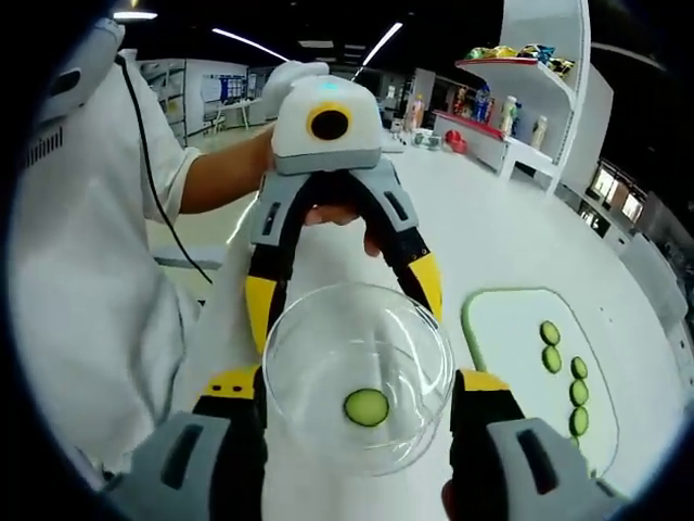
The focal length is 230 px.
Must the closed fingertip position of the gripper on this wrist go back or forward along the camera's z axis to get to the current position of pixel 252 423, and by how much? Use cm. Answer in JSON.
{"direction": "back", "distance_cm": 7.2}

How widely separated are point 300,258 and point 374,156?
5.47 inches

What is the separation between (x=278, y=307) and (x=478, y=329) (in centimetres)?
17.8

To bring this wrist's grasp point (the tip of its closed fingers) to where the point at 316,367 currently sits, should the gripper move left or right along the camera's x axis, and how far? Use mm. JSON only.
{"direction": "left", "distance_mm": 44}

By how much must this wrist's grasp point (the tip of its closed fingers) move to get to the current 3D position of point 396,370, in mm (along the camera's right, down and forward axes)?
(14, 24, 23)

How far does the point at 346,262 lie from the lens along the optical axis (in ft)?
0.819

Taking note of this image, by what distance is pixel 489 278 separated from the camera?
0.848 ft

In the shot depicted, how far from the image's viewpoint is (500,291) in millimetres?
235

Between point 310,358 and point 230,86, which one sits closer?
point 310,358

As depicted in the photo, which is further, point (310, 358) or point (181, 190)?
point (181, 190)

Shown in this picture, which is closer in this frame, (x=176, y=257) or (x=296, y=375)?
(x=296, y=375)

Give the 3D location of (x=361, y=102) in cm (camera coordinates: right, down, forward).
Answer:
(0.0, -9.5, 11.3)

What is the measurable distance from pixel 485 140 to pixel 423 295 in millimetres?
931

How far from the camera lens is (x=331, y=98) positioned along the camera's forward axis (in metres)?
0.107

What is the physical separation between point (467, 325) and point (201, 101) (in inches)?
275.92

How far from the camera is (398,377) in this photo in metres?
0.151

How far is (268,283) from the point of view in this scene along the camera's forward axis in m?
0.130

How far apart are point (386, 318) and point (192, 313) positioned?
331 mm

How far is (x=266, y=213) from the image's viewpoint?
0.480 ft

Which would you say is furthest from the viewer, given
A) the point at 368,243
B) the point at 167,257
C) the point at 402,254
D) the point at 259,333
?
the point at 167,257

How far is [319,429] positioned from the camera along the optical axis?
120mm

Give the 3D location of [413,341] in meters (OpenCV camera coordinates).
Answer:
(0.036, 0.055, 0.148)

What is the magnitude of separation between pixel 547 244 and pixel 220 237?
1.886 meters

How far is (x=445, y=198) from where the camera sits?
0.430 meters

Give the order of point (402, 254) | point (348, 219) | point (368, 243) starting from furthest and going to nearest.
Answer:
point (348, 219)
point (368, 243)
point (402, 254)

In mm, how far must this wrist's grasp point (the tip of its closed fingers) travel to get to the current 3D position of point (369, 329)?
35

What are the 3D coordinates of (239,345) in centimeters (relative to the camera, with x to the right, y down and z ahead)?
(-9.9, 6.8, 15.7)
